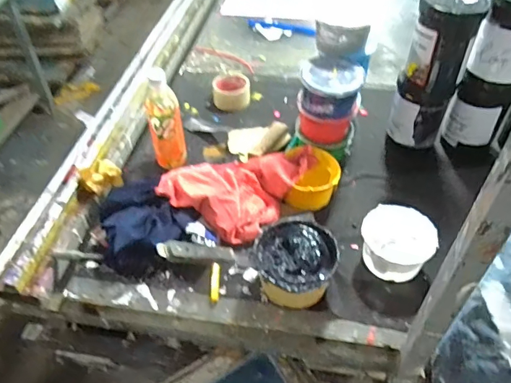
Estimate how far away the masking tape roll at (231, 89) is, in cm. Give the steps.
Endpoints: (231, 72), (231, 111)
Actual size ≈ 9.8 cm
Size in pixels = 111 - 72 = 39 px
Focal length ≈ 450 px
Distance = focal length · actual size / size in pixels = 450 · 9.8 / 39 = 113.1 cm
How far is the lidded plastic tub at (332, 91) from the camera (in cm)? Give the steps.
Endpoints: (300, 77), (365, 77)
Actual size ≈ 12.2 cm
Size in pixels = 365 - 300 = 65 px
Distance = focal length · actual size / size in pixels = 450 · 12.2 / 65 = 84.5 cm
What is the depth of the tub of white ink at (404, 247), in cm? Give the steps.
Endpoints: (398, 204), (398, 282)
Actual size ≈ 13.1 cm
Size in pixels = 282 - 204 = 78 px
Distance = focal length · actual size / size in pixels = 450 · 13.1 / 78 = 75.6 cm
